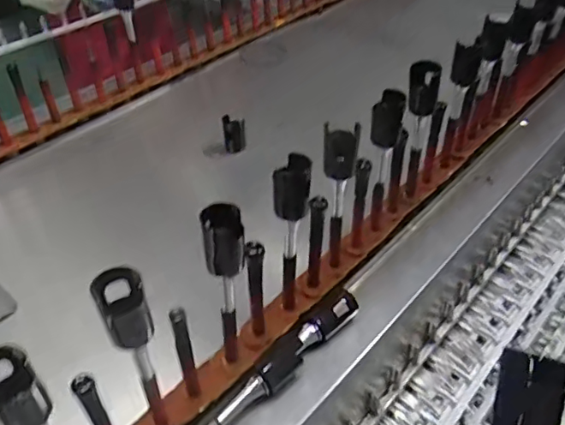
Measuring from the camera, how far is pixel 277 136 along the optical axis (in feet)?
4.327

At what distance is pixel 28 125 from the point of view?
1.023m

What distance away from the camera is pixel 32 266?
109.5 centimetres

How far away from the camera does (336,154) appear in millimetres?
669

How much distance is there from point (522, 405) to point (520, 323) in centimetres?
59.0

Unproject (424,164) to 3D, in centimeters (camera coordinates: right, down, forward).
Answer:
(22.1, -7.6, 87.7)

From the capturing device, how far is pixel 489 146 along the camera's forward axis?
102.5cm

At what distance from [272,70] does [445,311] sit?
68.7 cm

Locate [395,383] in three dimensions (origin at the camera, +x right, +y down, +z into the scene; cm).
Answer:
(16.8, 25.3, 83.1)

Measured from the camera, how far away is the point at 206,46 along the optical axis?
1.259 meters

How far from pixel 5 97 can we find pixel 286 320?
2.108 ft

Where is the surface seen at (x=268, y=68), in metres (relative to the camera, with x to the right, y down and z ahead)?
(-0.033, -0.334, 1.300)

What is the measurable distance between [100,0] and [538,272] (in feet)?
3.328

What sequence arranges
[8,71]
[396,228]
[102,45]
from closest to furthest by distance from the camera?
[396,228] < [8,71] < [102,45]

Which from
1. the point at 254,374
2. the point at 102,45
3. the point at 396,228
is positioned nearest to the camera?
the point at 254,374

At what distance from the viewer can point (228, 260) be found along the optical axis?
1.841 ft

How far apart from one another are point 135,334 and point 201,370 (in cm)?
20.4

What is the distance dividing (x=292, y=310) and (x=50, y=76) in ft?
2.155

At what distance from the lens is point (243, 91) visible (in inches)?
51.94

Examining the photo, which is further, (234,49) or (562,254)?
(234,49)

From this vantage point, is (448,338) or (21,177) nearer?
(448,338)

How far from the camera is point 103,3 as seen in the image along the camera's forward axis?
3.890 feet
